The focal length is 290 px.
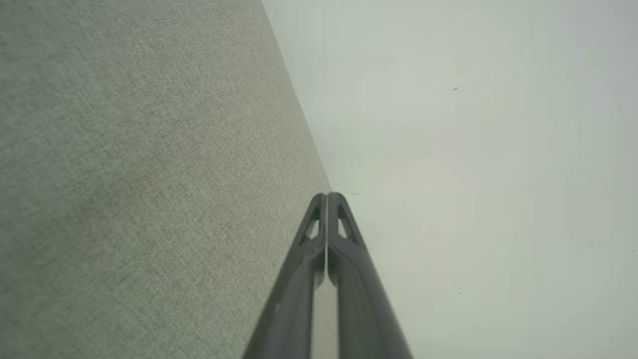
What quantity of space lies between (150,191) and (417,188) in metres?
0.565

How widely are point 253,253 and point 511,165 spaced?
0.574 m

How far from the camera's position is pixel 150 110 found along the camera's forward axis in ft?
0.577

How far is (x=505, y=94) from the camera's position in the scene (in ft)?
1.699

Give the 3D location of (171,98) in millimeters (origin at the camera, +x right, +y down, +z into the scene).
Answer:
(-100, -55, 195)

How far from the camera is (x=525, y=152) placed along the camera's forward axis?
0.558 m

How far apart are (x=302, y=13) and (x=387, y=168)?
341 millimetres

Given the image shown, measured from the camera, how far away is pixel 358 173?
0.634 metres

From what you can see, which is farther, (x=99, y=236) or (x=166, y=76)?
(x=166, y=76)

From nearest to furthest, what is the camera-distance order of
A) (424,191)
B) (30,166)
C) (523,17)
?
(30,166) → (523,17) → (424,191)

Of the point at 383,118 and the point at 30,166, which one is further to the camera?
the point at 383,118

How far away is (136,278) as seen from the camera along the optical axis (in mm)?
145

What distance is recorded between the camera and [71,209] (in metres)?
0.125

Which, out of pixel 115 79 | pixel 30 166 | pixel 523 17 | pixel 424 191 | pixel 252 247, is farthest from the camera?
pixel 424 191

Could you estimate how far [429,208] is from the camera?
0.647 metres

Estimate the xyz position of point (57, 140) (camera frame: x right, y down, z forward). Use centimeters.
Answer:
(-11.8, -1.8, 12.5)

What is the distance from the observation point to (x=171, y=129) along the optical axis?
7.40 inches

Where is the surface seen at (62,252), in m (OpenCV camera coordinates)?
(-0.111, 0.032, 0.118)

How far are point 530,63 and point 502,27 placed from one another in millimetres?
81

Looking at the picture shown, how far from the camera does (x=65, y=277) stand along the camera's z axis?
0.117m

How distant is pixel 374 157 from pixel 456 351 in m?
0.733

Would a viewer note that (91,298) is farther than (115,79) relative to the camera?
No

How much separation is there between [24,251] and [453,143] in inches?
24.34
